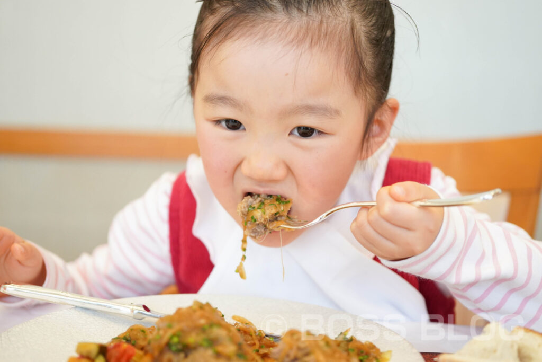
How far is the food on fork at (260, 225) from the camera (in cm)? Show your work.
Edge pixels: (248, 194), (244, 279)
True span ~ 5.6 cm
Apparent span = sqrt((248 - 244)**2 + (279 - 194)**2) = 85 px
Focal length ~ 980 px
Depth = focal length * true span / apparent span = 980 * 5.6 / 85 = 64.6 cm
